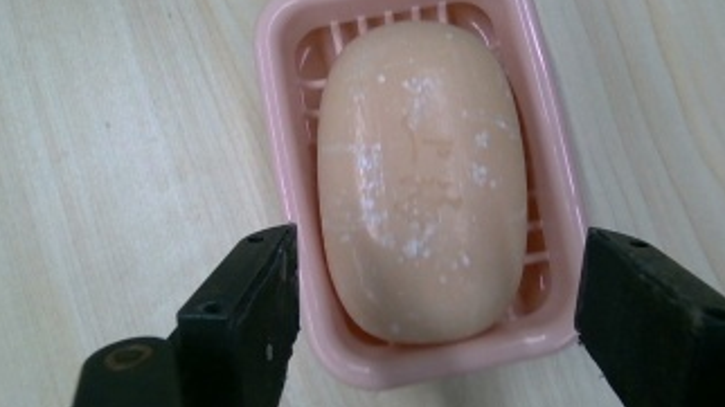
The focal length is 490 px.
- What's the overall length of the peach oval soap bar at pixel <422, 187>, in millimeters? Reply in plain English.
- In the real world, the longest dimension of the peach oval soap bar at pixel <422, 187> is about 88 millimeters.
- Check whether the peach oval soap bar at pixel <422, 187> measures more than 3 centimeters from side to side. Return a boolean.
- True
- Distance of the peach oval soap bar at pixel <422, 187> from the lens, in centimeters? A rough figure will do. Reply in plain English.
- The camera sees the peach oval soap bar at pixel <422, 187> at a depth of 13 centimeters.
